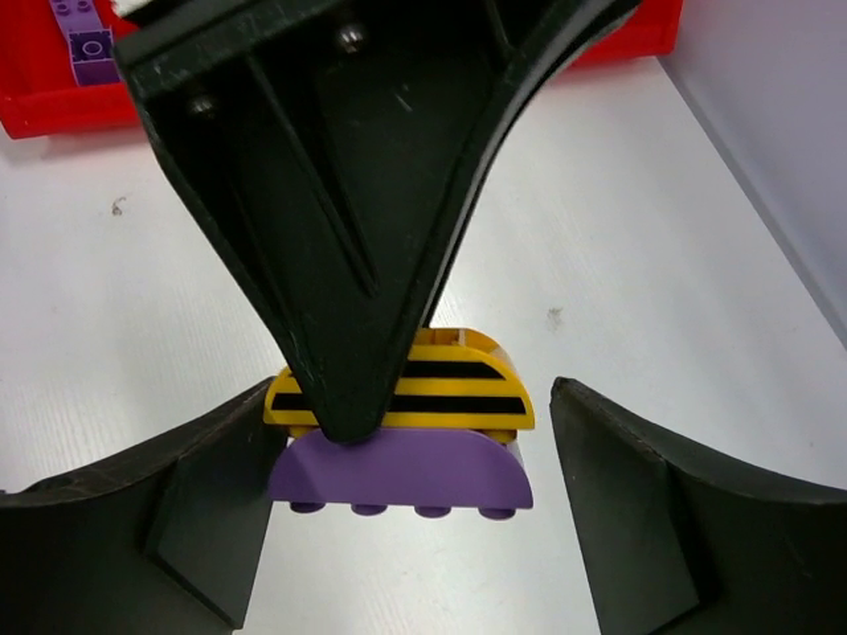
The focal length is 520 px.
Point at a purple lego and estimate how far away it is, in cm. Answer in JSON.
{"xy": [430, 470], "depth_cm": 11.9}
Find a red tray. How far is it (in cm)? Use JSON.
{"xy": [43, 102], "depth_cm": 37.3}
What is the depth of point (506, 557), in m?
0.359
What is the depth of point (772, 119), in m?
0.508
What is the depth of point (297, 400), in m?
0.127
